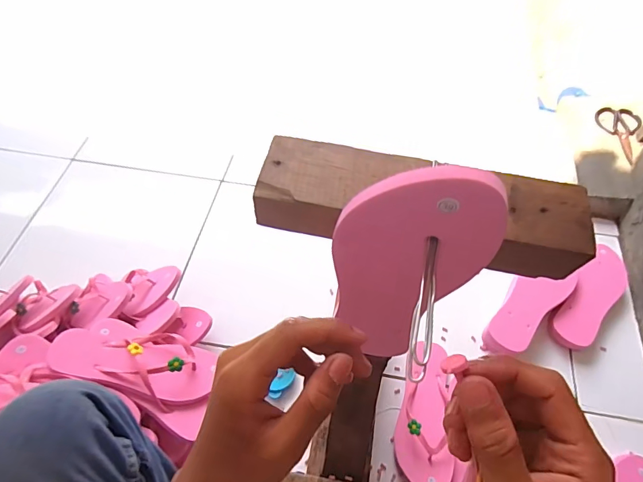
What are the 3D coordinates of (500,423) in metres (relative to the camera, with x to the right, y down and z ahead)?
(0.081, 0.083, 0.184)

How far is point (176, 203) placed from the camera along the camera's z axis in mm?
1365

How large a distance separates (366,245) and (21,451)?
1.011 ft

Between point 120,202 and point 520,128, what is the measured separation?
1.159 metres

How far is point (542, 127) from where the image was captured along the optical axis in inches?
43.00

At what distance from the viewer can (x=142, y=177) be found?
1243 millimetres

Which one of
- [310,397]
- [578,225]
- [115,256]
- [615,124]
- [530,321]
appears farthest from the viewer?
[115,256]

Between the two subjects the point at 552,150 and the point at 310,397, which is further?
the point at 552,150

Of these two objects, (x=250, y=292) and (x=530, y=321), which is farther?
(x=250, y=292)

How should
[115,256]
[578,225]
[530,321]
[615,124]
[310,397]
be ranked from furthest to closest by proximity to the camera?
[115,256] > [615,124] > [530,321] > [578,225] > [310,397]

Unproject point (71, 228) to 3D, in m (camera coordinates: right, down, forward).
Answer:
(-0.649, -0.032, 1.071)

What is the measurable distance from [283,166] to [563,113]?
1063mm

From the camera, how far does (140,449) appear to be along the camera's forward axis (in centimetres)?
39.8

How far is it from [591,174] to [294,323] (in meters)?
0.953

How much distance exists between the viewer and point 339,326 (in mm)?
235

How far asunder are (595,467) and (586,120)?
42.27 inches

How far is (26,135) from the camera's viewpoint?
148.4cm

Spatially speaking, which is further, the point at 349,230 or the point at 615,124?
the point at 615,124

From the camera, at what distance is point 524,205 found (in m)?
0.261

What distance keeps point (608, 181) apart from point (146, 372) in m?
1.008

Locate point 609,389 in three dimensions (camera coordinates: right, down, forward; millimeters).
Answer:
(527, 271, 737)

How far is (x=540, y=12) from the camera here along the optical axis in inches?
69.19

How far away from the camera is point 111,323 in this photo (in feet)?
2.174
